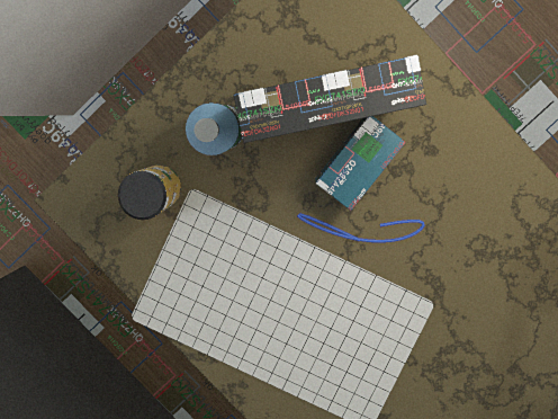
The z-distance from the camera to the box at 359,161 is 100.4 cm.
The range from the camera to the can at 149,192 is 97.2 cm.
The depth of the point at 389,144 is 100.0 cm.
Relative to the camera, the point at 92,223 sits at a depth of 110.5 cm.
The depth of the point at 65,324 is 169.7 cm.
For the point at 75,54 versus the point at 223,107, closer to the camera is the point at 223,107.
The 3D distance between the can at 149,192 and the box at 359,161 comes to 29.0 cm.
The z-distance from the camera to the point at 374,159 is 100.3 cm.
